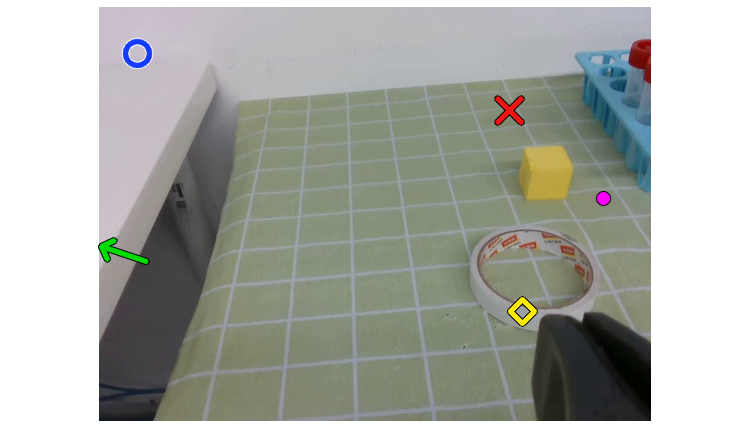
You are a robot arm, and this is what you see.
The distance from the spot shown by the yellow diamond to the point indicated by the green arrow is 13 inches.
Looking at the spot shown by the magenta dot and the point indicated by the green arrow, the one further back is the spot shown by the magenta dot.
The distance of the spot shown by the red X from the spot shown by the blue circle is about 19 inches.
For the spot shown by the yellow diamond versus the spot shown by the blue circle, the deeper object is the spot shown by the blue circle.
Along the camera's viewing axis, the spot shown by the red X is 26 inches out.
